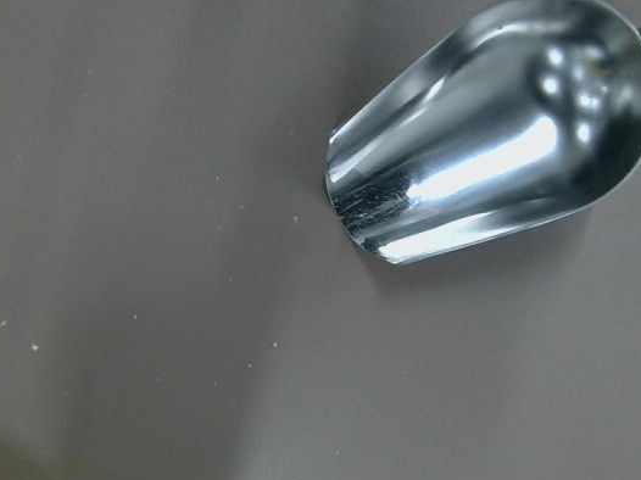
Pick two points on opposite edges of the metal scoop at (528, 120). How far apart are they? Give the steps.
Actual span ≈ 9.7 cm
Endpoints: (491, 7), (560, 215)
Span in the image = √((560 - 491)² + (215 - 7)²) = 219 px
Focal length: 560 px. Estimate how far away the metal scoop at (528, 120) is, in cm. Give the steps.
Distance = focal length · actual span / span in the image = 560 · 9.7 / 219 = 24.8 cm
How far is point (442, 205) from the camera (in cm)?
26.7
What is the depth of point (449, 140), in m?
0.265
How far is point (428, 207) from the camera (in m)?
0.268
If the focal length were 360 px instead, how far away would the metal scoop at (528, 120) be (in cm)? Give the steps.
Distance = focal length · actual span / span in the image = 360 · 9.7 / 219 = 15.9 cm
